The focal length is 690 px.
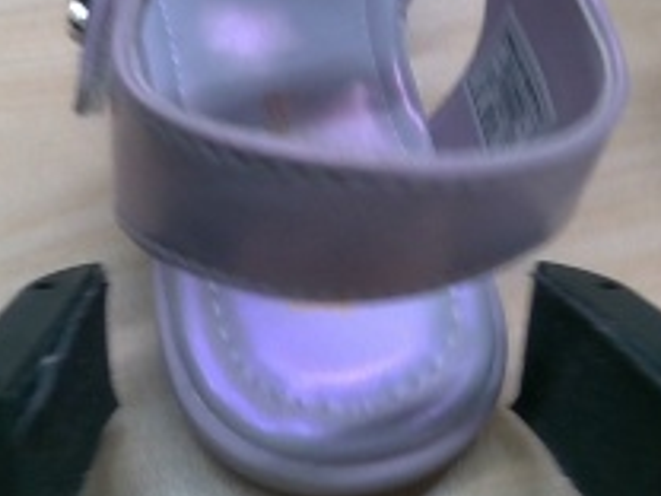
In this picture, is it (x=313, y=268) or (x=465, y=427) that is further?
(x=465, y=427)

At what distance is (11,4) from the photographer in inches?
6.15

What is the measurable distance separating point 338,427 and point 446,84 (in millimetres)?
90

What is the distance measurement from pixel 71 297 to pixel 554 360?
0.200 ft

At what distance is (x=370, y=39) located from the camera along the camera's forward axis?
135 millimetres

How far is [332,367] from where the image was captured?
9.4 cm

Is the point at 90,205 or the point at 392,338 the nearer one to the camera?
the point at 392,338

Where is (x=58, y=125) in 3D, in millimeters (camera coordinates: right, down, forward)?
(-56, -25, 138)

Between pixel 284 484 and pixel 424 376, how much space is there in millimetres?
26

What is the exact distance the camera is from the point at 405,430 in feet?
0.30

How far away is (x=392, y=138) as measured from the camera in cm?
12.7

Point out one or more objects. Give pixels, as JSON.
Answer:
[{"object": "lilac sandal", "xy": [341, 205]}]

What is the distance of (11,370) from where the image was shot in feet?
0.21

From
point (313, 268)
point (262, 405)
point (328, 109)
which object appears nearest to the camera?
point (313, 268)

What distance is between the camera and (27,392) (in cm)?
6.4

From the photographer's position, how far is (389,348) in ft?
0.32

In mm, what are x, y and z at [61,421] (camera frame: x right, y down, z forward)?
(-29, 19, 72)
